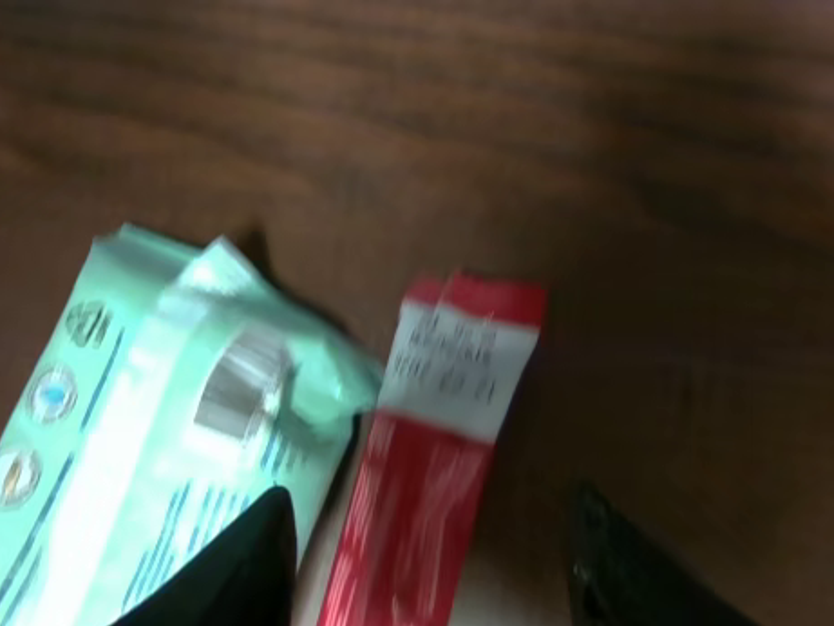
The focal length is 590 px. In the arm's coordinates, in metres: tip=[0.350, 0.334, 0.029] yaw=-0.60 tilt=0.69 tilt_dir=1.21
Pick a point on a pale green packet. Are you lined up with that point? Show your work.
Pale green packet: at (234, 386)
Where the gripper would land if lowered straight down: (445, 522)
Offset right in the image ≈ -0.041 m
Offset up in the image ≈ 0.028 m
Image right, in the arm's axes = (cos(yaw), sin(yaw)) = (cos(-0.60), sin(-0.60)) = (0.825, -0.565)
Image up, in the arm's axes = (-sin(yaw), cos(yaw)) = (0.565, 0.825)
Move = offset right × image right + offset up × image up = -0.041 × (0.825, -0.565) + 0.028 × (0.565, 0.825) = (-0.018, 0.046) m
New position = tip + move = (0.350, 0.334) + (-0.018, 0.046) = (0.332, 0.380) m
Distance to move = √((-0.018)² + 0.046²) = 0.049 m
Lined up (within 0.02 m)? 0.049 ≥ 0.02, so no
